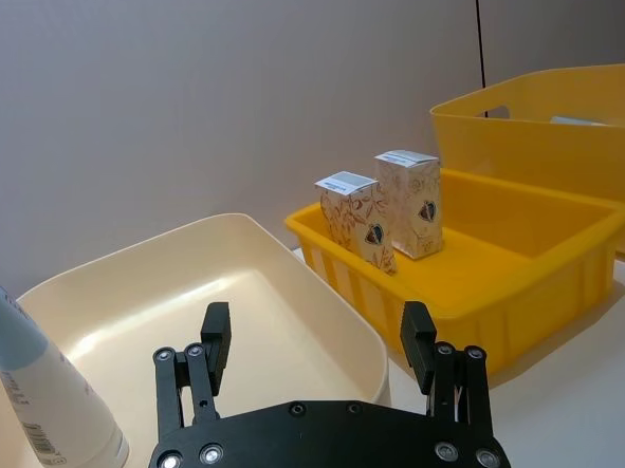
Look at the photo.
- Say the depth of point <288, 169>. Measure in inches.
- roughly 19.7 in
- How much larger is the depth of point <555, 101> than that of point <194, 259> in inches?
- roughly 3.4 in
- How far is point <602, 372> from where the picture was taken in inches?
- roughly 10.3 in
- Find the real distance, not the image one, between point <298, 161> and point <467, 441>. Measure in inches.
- roughly 16.4 in
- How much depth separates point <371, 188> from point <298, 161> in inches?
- roughly 5.2 in
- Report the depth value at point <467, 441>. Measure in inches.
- roughly 4.6 in
